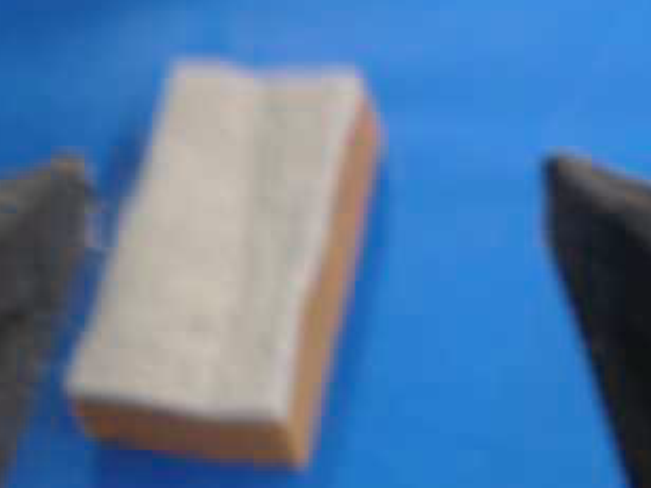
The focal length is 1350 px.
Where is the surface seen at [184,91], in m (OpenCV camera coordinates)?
(-0.038, -0.041, 0.365)

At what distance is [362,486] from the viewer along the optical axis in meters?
0.314

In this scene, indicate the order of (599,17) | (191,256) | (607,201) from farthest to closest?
(599,17), (191,256), (607,201)

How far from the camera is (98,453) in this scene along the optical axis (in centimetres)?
33.0

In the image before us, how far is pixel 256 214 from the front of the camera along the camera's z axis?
13.22 inches

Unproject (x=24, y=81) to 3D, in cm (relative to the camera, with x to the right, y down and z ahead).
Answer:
(-9.1, -4.9, 40.4)

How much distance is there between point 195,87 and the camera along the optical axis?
36.6cm

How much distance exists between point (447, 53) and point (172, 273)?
0.113m

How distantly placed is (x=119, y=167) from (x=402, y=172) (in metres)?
0.080

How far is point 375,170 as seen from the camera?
0.367 m

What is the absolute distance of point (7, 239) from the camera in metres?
0.136

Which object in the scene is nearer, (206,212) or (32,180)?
(32,180)

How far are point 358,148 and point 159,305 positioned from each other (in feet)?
0.229

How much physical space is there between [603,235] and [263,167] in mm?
209

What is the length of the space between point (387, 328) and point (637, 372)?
199mm

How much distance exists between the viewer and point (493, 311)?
33.5cm

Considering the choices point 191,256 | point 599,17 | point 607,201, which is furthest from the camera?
point 599,17

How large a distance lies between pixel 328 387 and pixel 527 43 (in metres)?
0.121

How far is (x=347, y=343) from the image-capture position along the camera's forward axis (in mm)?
338

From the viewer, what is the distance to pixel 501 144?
365 mm

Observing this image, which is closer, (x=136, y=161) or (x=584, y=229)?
(x=584, y=229)

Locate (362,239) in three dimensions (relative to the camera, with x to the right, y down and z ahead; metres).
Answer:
(0.010, -0.001, 0.355)

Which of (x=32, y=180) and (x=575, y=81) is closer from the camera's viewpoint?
(x=32, y=180)
